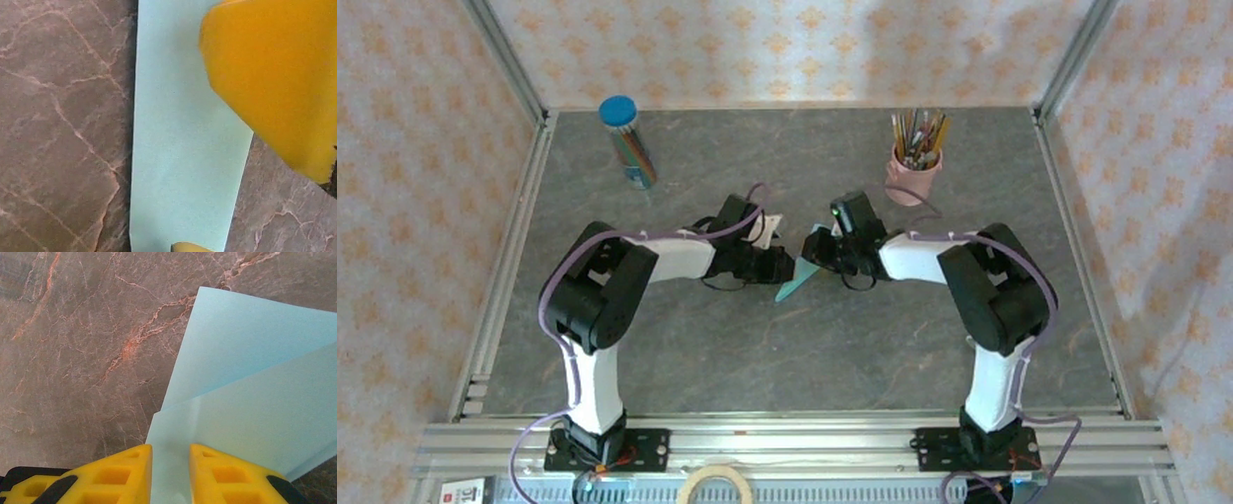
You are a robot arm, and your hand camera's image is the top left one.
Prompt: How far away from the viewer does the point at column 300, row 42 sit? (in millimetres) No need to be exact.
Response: 66

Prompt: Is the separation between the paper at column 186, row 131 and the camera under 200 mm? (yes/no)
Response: Yes.

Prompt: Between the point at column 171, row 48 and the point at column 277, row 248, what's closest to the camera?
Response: point at column 171, row 48

